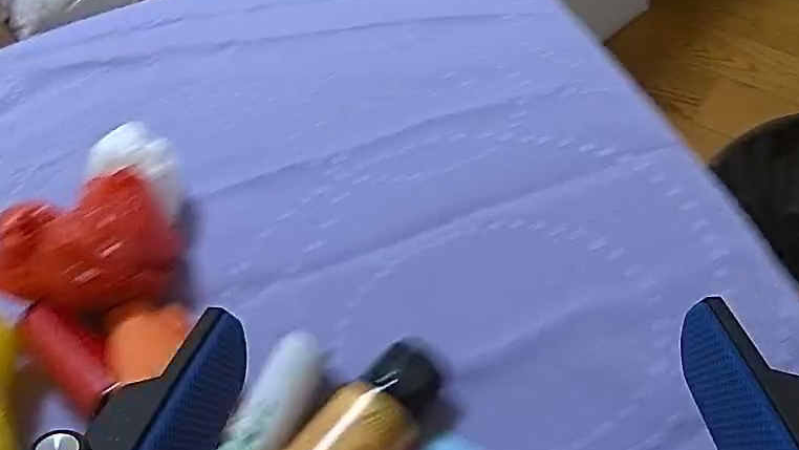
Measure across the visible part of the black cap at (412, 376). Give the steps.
Physical size ≈ 1.8 cm
Endpoints: (382, 354), (436, 394)
Apparent size = √((436 − 382)² + (394 − 354)²) = 67 px
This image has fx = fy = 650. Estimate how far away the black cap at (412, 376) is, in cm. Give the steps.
Depth = focal length × physical size ÷ apparent size = 650 × 1.8 ÷ 67 = 17.5 cm
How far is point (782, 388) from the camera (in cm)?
8.2
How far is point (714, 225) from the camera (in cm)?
21.7
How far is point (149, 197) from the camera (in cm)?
20.2
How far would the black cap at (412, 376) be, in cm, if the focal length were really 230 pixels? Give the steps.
Depth = focal length × physical size ÷ apparent size = 230 × 1.8 ÷ 67 = 6.2 cm
